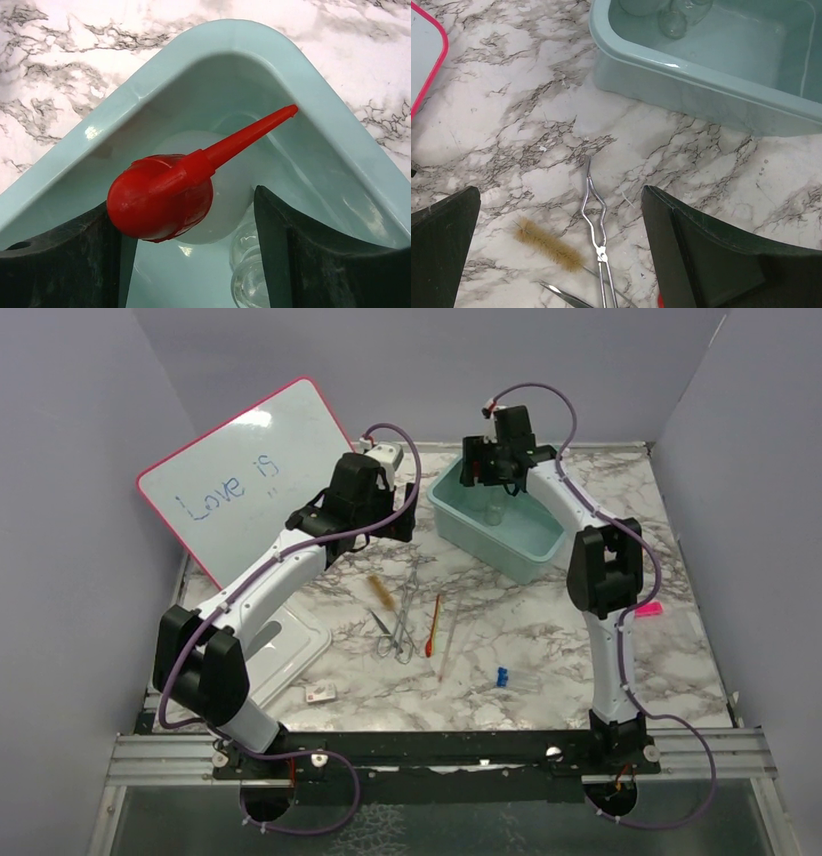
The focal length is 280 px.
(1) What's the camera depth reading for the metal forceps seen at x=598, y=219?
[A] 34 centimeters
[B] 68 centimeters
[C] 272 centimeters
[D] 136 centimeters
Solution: [A]
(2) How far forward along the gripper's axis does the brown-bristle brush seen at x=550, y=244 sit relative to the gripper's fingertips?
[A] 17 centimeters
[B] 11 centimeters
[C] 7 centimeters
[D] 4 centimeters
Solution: [D]
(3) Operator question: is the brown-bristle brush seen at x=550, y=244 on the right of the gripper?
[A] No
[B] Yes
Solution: [A]
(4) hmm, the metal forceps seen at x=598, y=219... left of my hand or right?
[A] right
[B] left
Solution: [A]
